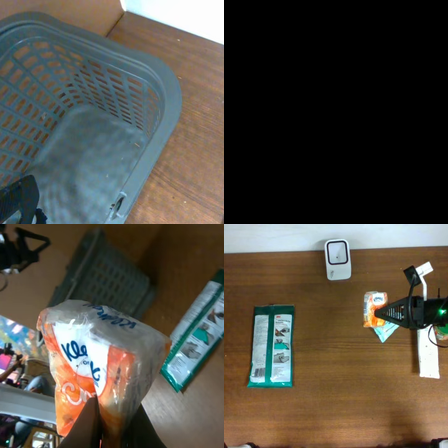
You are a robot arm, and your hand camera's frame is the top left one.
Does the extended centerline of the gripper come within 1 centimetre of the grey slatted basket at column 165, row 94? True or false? false
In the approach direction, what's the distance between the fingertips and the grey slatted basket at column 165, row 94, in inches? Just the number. 5.4
